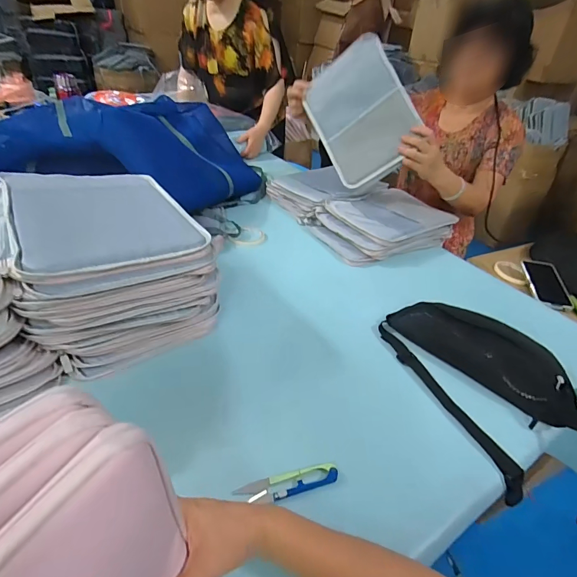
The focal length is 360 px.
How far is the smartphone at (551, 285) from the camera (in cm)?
82.4
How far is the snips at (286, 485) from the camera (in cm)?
41.1
